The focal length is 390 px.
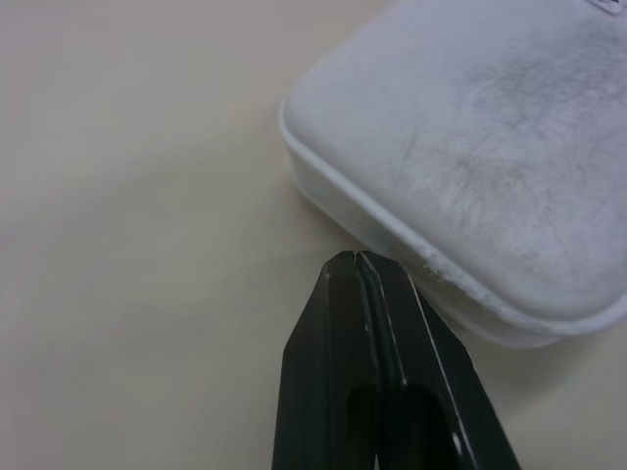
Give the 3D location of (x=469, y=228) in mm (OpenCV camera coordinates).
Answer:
(30, -2, 75)

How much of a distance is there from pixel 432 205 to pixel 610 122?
4.6 centimetres

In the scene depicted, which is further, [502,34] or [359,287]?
[502,34]

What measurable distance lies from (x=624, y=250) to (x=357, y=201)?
0.173 feet

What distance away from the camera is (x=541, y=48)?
0.311 feet

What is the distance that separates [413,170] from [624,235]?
0.042 metres

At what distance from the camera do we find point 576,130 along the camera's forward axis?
84mm

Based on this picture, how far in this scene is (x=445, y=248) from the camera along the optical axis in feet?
0.252

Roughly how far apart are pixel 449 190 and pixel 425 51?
42 mm

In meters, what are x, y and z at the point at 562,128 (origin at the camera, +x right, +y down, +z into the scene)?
(0.055, -0.024, 0.084)

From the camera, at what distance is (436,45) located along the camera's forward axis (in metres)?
0.098

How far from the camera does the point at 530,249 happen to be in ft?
0.239

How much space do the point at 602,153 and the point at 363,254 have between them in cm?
5.6

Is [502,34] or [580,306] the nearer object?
[580,306]

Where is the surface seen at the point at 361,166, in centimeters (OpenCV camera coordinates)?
(1.1, -1.5, 8.5)

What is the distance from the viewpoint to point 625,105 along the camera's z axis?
3.40 inches

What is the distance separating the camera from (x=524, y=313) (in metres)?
0.072

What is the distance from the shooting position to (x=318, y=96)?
0.094 m

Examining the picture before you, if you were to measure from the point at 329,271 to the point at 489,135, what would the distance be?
0.048 meters

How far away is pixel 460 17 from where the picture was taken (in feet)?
0.333
